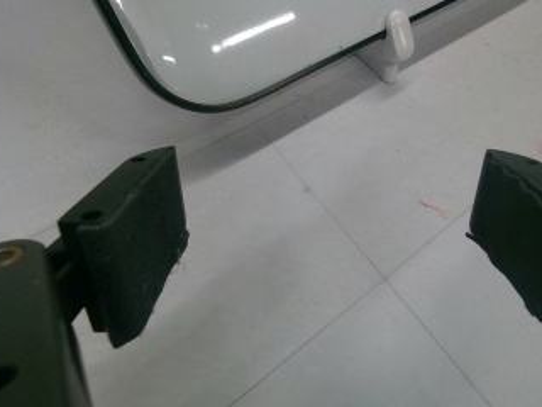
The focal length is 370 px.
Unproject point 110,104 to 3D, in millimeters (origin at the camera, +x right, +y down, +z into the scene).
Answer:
(-74, -46, 178)

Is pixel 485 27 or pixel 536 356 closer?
pixel 536 356

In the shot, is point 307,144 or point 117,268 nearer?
point 117,268

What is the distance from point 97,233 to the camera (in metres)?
0.069

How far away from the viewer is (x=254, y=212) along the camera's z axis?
0.156 meters

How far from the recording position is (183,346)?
132mm

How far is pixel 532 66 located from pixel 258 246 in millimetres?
197

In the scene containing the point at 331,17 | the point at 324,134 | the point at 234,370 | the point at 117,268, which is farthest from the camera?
the point at 324,134

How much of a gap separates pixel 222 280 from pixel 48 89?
124 mm

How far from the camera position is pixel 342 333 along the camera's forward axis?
13.5 cm

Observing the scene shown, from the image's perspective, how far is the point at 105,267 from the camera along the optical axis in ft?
0.234

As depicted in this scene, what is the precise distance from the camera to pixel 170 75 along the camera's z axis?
5.19 inches

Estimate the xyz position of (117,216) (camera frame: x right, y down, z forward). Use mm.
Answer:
(-29, 2, 72)

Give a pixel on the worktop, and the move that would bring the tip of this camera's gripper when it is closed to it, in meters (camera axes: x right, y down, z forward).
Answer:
(329,280), offset (0.008, 0.035, 0.037)

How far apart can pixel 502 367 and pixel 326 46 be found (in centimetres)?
14.7

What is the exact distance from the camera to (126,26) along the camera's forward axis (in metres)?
0.122

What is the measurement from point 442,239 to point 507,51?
139 millimetres

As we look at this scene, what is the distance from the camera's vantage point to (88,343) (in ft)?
0.431
